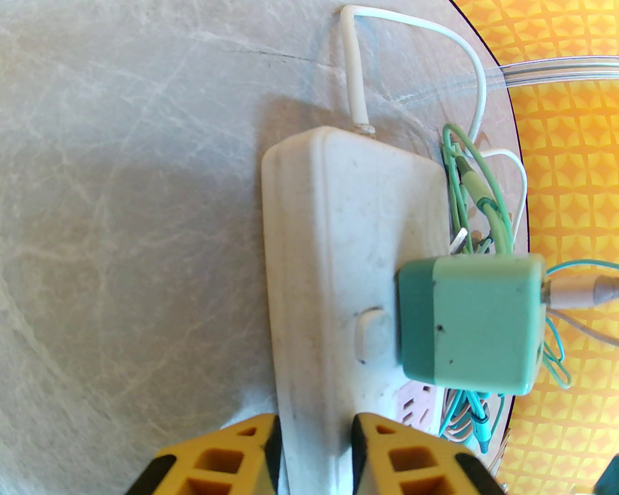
the surface at (512,448) camera depth - 48.9 cm
depth at the white switch button at pixel (372,334) - 9.5 cm
which nearer the surface at (449,14) or the surface at (140,204) - the surface at (140,204)
the mint-green adapter cube at pixel (472,324) depth estimate - 8.7 cm
